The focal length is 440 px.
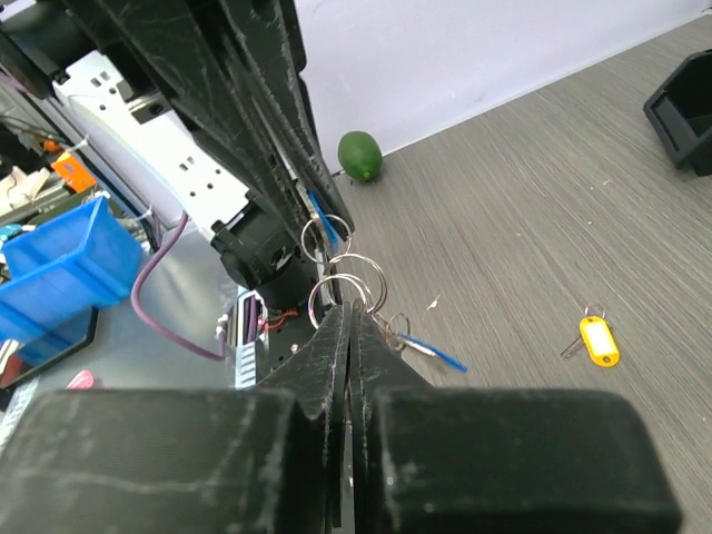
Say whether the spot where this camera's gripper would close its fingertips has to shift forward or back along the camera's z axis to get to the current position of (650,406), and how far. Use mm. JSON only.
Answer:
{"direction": "forward", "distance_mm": 179}

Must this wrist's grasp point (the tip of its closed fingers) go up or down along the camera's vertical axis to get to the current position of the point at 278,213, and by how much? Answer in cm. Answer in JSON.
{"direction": "up", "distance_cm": 3.7}

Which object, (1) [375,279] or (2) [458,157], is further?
(2) [458,157]

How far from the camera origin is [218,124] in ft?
0.45

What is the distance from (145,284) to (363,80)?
47.7 cm

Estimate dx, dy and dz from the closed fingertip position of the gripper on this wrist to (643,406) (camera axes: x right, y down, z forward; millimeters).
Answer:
(222, 89, 181)

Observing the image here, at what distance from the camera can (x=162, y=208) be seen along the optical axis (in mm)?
774

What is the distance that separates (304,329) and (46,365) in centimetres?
42.5

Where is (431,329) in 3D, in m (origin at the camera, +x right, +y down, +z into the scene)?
(0.075, 0.065, 0.447)

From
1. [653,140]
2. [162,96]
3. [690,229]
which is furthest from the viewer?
[653,140]

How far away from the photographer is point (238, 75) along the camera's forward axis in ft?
0.44

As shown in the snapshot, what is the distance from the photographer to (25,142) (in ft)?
3.91

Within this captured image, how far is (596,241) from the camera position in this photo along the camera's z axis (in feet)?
1.46

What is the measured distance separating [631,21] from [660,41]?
9.1 centimetres

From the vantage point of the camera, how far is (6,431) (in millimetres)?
580

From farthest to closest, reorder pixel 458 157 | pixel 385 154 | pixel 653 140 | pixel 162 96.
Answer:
pixel 385 154 > pixel 458 157 > pixel 653 140 > pixel 162 96

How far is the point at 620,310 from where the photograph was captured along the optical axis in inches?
15.23

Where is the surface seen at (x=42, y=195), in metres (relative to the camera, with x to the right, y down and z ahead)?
(-0.793, -0.180, 1.086)

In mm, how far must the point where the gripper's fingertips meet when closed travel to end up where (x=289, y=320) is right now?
375

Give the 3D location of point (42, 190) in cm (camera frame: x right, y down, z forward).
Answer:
(-81.3, -19.6, 111.3)

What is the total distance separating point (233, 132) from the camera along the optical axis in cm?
13.9

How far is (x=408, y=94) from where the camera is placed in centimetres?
71.0

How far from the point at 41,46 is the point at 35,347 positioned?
0.49m

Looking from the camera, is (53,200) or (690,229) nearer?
(690,229)

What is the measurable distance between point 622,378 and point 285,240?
1.072ft

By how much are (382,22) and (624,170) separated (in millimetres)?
391
